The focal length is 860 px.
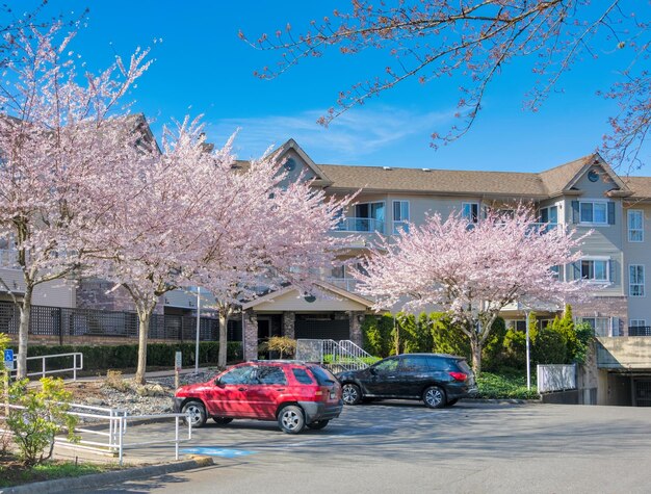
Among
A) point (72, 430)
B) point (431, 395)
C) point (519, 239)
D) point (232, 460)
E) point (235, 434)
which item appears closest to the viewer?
point (72, 430)

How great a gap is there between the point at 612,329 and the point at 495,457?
3542 centimetres

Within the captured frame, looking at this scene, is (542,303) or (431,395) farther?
(542,303)

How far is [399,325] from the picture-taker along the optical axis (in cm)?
3934

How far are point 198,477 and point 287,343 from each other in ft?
81.6

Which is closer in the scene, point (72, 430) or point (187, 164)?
point (72, 430)

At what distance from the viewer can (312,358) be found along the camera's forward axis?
121 ft

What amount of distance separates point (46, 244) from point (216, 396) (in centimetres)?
512

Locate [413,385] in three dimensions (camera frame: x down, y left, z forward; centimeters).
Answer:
(416, -264, 2597)

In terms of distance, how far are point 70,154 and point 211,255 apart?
6.30 metres

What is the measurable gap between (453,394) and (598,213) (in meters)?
26.6

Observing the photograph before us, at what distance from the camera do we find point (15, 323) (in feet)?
100

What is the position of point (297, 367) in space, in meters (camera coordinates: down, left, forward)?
(2.71, 0.62, 19.36)

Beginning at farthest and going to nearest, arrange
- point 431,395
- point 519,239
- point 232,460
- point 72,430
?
point 519,239 > point 431,395 > point 232,460 > point 72,430

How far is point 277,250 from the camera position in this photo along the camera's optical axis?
2864 cm

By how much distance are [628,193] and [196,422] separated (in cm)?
3371

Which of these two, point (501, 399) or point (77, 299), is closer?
point (501, 399)

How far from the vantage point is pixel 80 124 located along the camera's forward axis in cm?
2061

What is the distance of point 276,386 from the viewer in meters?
19.2

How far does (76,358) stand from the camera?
96.3ft

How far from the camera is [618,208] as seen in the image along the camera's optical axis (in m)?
49.0

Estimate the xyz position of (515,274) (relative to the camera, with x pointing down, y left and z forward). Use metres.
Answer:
(1.03, -7.26, 33.00)

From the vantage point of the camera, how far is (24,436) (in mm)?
11781
